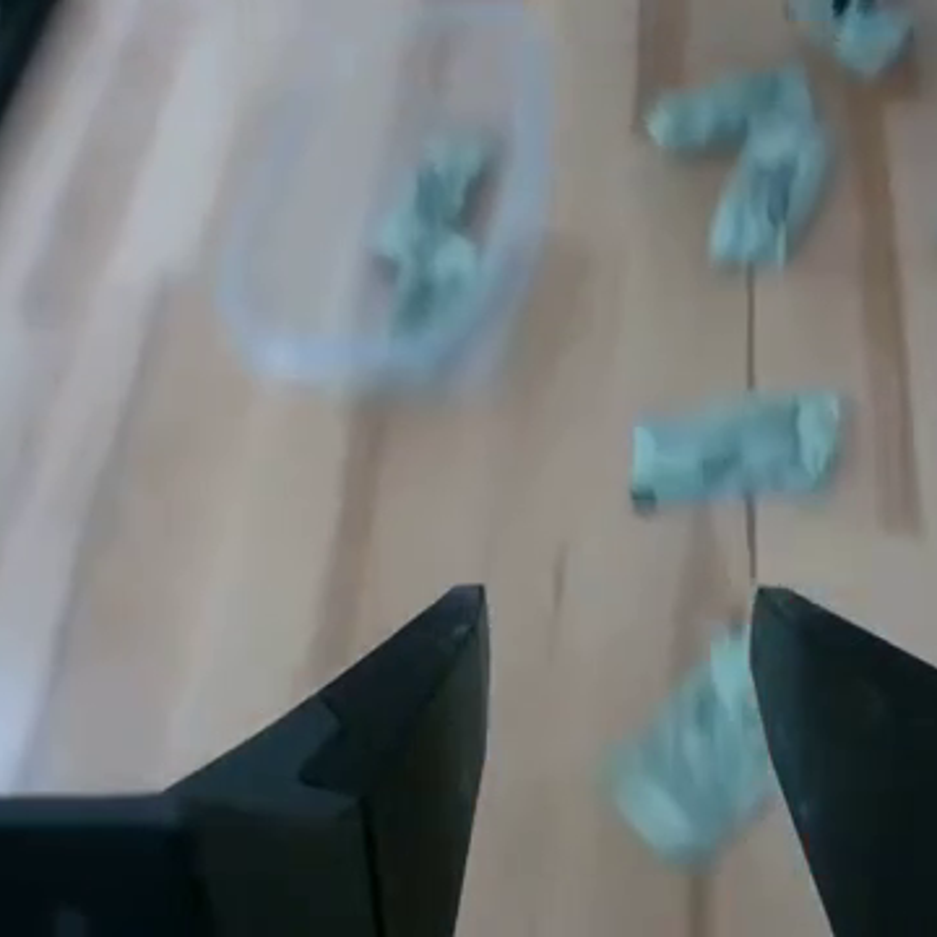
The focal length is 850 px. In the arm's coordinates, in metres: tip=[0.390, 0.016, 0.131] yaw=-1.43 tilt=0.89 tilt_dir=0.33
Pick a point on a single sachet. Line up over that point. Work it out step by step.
Single sachet: pixel (691, 750)
Going straight down, the gripper lands at: (697, 783)
Gap right in the image ≈ -0.001 m
Gap up in the image ≈ 0.007 m
Image right, in the arm's axes = (cos(yaw), sin(yaw)) = (cos(-1.43), sin(-1.43)) = (0.140, -0.990)
Image up, in the arm's axes = (-sin(yaw), cos(yaw)) = (0.990, 0.140)
Move = gap right × image right + gap up × image up = -0.001 × (0.140, -0.990) + 0.007 × (0.990, 0.140) = (0.007, 0.002) m
Goal = tip + move = (0.390, 0.016) + (0.007, 0.002) = (0.397, 0.018) m
Distance to move = √(0.007² + 0.002²) = 0.007 m
Lined up before moving (within 0.02 m)? 0.007 < 0.02, so yes
